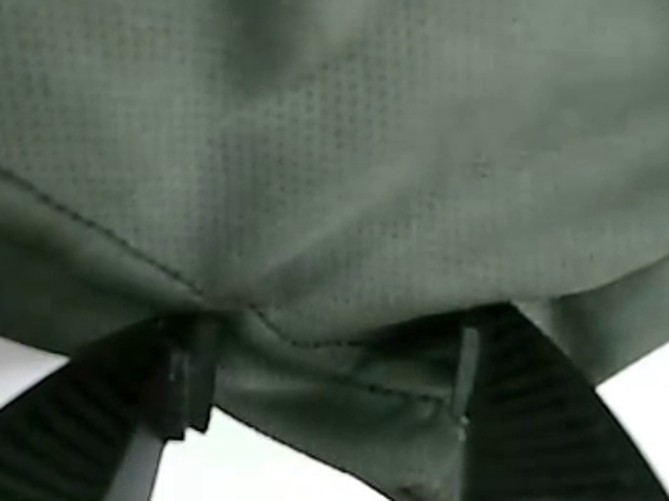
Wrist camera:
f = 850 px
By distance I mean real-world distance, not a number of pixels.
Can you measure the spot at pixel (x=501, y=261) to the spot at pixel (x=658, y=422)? 3.9 inches
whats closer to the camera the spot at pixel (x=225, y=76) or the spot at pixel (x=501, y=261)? The spot at pixel (x=225, y=76)
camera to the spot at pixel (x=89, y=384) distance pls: 4.0 inches
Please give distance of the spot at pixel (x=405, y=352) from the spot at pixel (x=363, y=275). 1.0 inches
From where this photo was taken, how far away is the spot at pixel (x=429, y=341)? 5.5 inches
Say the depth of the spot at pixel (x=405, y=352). 5.6 inches
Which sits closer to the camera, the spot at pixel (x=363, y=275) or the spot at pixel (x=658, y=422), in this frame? The spot at pixel (x=363, y=275)
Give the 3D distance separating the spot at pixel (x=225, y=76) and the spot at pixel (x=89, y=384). 1.6 inches
